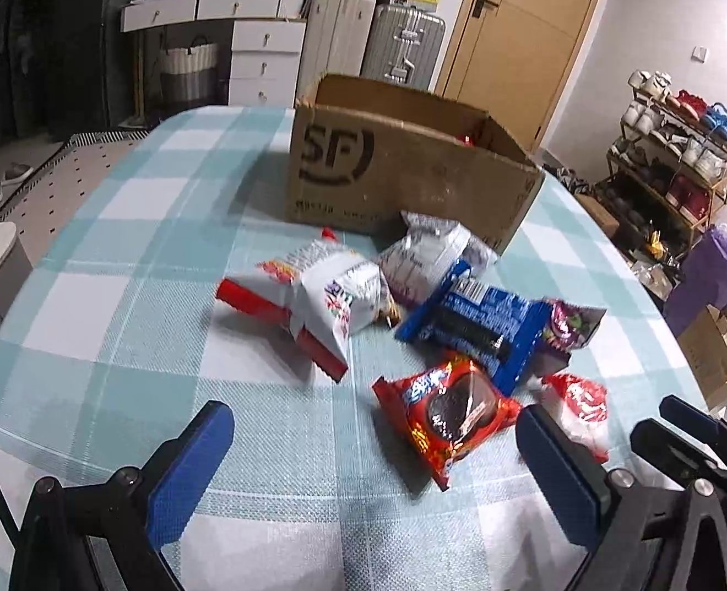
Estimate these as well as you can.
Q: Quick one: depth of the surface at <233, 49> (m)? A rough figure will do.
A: 1.44 m
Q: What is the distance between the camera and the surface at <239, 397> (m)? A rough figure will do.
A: 0.20 m
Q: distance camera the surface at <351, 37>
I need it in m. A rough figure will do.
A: 1.45 m
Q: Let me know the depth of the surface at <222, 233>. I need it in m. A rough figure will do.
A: 0.31 m
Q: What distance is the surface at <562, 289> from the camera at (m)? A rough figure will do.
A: 0.35 m
